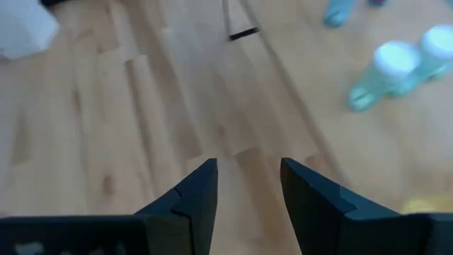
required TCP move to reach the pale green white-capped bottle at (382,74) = right by 0.095 m; up by 0.035 m; forward by 0.066 m
